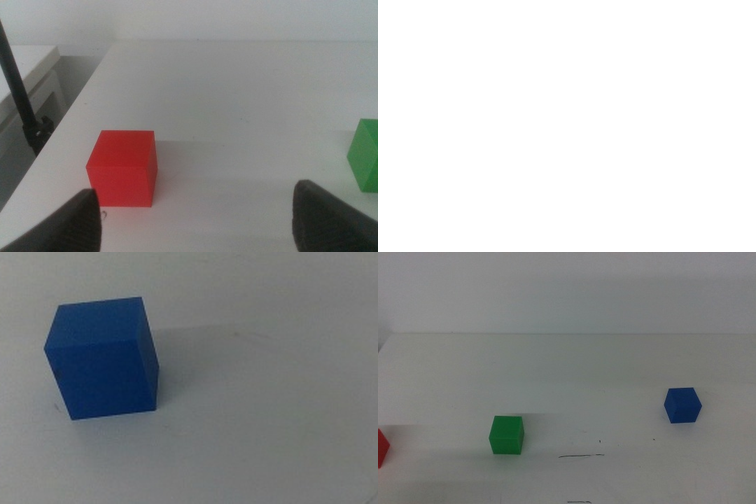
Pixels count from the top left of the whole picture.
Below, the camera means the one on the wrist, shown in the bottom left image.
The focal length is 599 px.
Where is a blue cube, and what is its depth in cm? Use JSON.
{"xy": [102, 359], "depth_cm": 34.1}
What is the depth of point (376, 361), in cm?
39.6
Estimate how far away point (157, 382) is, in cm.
39.2
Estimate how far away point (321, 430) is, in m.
0.35
